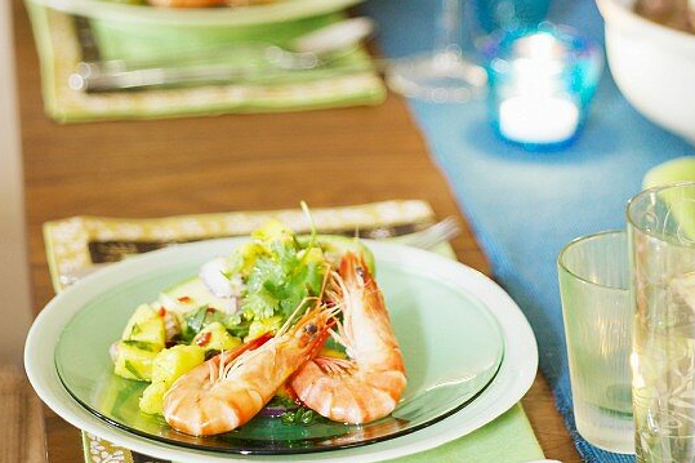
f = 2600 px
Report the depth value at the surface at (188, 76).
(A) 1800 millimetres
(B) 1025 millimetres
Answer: (A) 1800 millimetres
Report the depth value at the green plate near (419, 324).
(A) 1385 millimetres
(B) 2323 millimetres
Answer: (A) 1385 millimetres
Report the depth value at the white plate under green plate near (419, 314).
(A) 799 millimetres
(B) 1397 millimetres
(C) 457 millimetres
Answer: (B) 1397 millimetres
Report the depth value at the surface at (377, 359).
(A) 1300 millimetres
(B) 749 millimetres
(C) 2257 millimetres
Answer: (A) 1300 millimetres
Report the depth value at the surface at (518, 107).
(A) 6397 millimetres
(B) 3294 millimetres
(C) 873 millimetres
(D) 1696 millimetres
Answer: (D) 1696 millimetres
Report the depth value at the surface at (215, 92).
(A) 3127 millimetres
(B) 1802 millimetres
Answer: (B) 1802 millimetres
